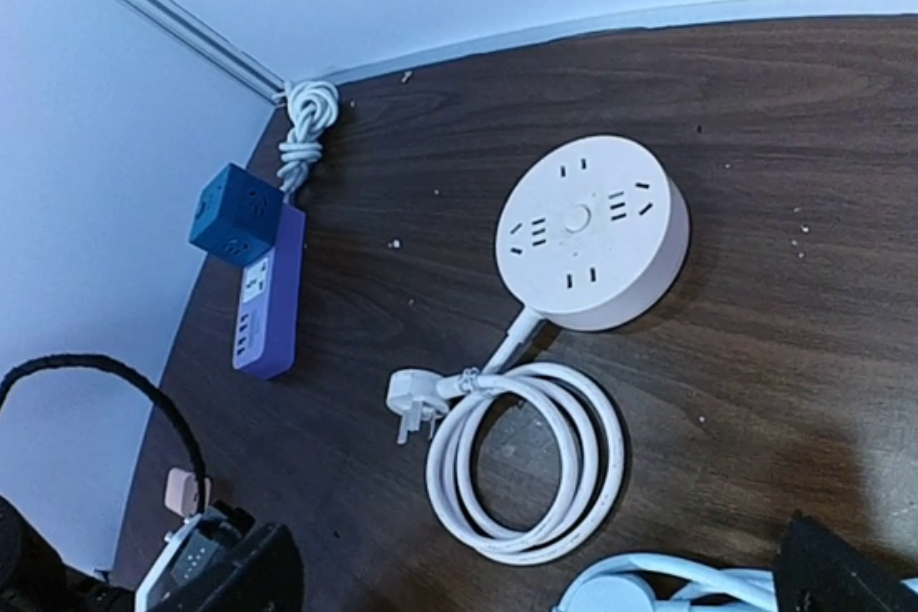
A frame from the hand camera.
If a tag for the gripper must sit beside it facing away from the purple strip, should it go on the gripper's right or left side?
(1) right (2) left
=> 1
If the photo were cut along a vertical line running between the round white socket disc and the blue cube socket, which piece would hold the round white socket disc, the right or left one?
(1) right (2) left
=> 1
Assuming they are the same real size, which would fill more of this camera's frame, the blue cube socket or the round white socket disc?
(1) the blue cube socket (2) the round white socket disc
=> 2
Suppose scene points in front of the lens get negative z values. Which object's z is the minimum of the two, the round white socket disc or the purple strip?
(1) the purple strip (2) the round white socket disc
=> 1
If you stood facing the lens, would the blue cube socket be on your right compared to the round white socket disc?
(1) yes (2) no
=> 1
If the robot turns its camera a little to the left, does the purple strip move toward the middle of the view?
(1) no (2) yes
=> 2
